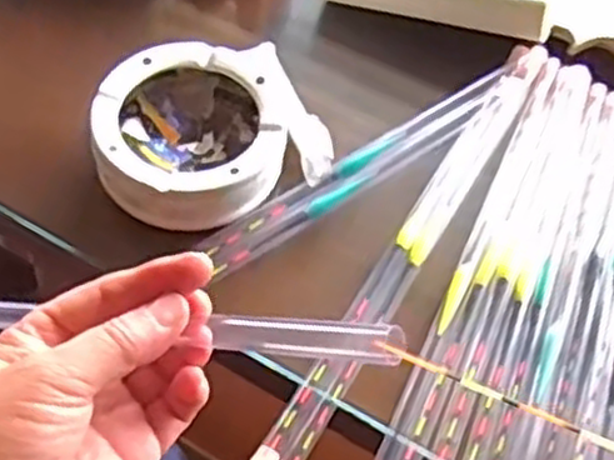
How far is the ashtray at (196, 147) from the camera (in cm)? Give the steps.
Edge pixels: (89, 141), (332, 141)
Real span ≈ 18.3 cm
Span in the image = 332 - 89 = 243 px
Focal length ≈ 870 px
Distance = focal length · real span / span in the image = 870 · 18.3 / 243 = 65.5 cm
